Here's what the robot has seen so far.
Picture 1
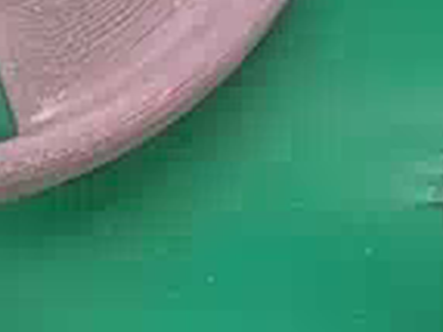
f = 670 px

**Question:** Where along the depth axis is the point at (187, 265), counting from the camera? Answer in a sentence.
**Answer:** The depth is 24.2 cm.

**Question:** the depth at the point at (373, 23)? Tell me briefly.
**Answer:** Estimated at 27.3 cm.

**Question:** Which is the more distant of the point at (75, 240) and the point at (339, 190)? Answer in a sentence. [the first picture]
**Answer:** The point at (339, 190) is the farther one.

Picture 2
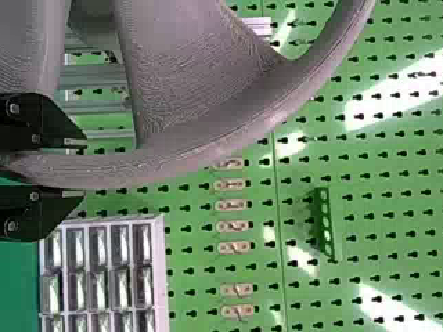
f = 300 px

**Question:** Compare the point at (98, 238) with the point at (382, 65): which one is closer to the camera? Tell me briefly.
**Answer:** The point at (98, 238), by the look of it.

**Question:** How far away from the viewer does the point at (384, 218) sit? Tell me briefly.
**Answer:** Estimated at 75.1 cm.

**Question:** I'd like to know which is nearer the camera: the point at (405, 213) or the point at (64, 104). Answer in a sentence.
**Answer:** The point at (64, 104) is the nearer one.

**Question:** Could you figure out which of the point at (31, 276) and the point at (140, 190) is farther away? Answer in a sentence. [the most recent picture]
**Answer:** I think the point at (140, 190).

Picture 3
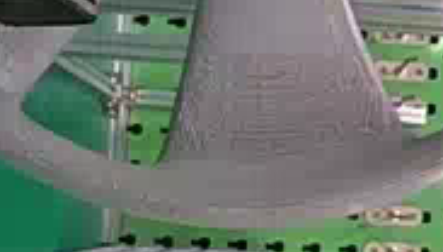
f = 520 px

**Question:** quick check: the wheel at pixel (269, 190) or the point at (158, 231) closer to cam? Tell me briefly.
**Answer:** Closer: the wheel at pixel (269, 190)

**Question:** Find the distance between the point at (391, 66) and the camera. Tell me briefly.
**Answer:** Looks like 70.7 cm.

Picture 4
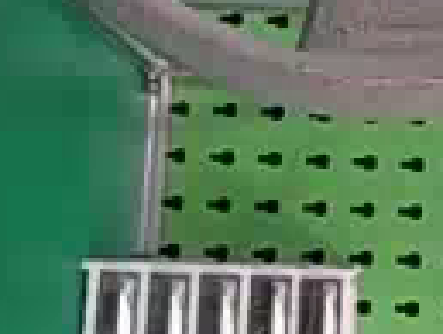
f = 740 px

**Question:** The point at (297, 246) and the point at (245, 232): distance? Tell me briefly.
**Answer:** Approximately 5.5 cm.

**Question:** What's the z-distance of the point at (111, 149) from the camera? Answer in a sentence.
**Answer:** Its depth is about 71.7 cm.

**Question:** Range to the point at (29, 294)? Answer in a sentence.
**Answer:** It's about 57.8 cm away.

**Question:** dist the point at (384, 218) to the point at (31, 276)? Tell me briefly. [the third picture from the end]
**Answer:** ~78.2 cm

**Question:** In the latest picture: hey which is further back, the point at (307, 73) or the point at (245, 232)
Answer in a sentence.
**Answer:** The point at (245, 232) sits farther back.

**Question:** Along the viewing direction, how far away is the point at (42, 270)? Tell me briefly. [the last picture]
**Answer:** Close to 59.9 cm.

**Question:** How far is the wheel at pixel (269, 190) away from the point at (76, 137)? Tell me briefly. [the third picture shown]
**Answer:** Looks like 50.9 cm.

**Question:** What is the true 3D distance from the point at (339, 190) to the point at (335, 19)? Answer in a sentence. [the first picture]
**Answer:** It comes to 6.8 cm.

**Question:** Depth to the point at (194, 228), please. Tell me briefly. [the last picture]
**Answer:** Somewhere near 80.2 cm.

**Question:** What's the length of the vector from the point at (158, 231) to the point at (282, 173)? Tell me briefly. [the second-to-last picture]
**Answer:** Just about 57.6 cm.

